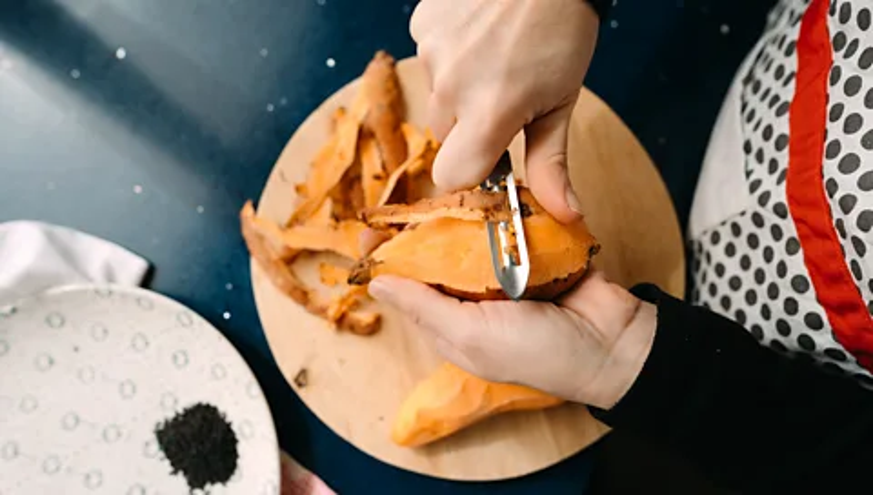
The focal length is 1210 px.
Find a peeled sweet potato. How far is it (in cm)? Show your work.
Location: (468, 248)
Edge pixels: (359, 261), (595, 252)
Size in pixels = sqrt((595 - 359)^2 + (261 - 252)^2) = 236 px
Actual size: about 14.2 cm
Distance = focal length * actual size / size in pixels = 1210 * 14.2 / 236 = 72.8 cm
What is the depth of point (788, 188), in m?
0.751
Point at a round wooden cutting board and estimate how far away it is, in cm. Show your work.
Location: (404, 357)
Edge pixels: (310, 404), (659, 175)
Size in pixels = sqrt((659 - 310)^2 + (404 - 175)^2) = 417 px
Actual size: about 29.1 cm
Distance = focal length * actual size / size in pixels = 1210 * 29.1 / 417 = 84.4 cm
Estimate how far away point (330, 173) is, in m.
0.833
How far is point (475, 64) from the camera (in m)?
0.677
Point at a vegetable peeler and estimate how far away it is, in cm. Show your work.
Location: (508, 233)
Edge pixels: (504, 151), (515, 299)
Size in pixels = sqrt((515 - 504)^2 + (299 - 151)^2) = 148 px
Actual size: about 8.6 cm
Distance = focal length * actual size / size in pixels = 1210 * 8.6 / 148 = 70.3 cm
